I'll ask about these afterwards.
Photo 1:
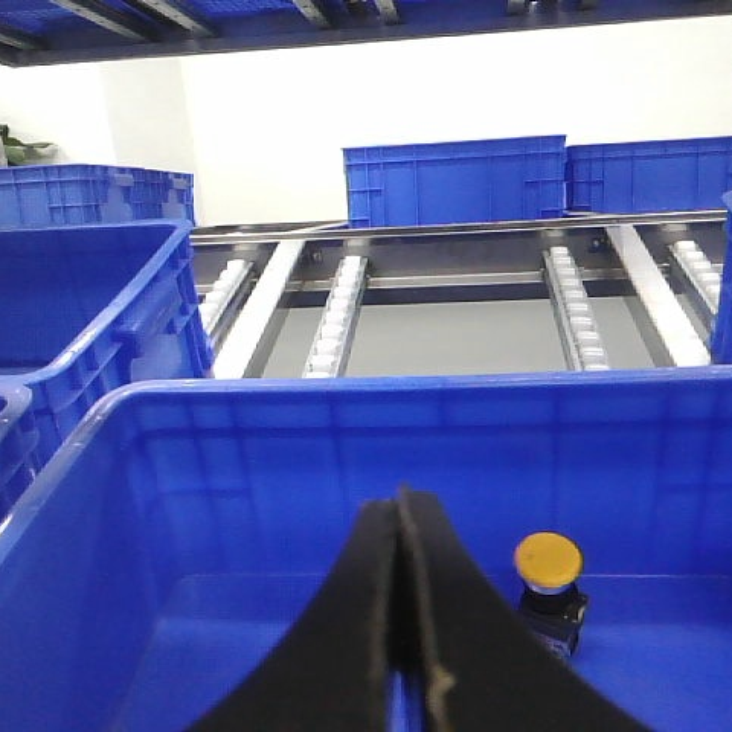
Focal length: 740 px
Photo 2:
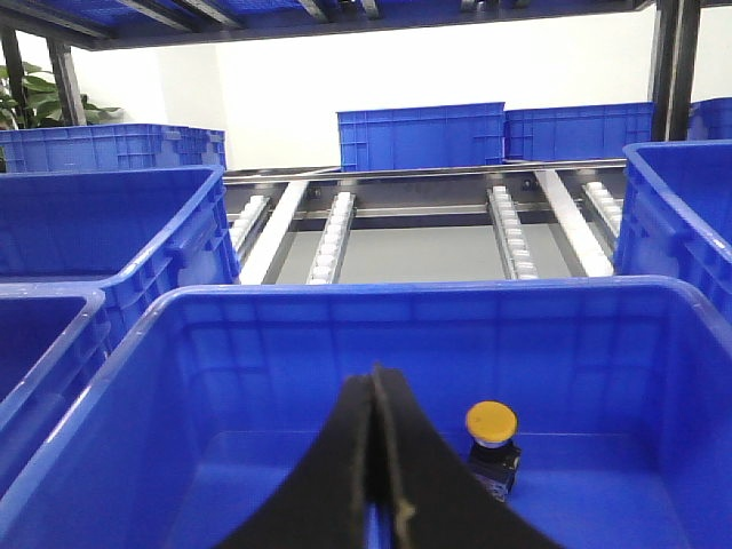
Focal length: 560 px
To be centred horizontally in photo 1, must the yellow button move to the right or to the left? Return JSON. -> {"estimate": "left"}
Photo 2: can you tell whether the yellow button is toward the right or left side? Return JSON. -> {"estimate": "right"}
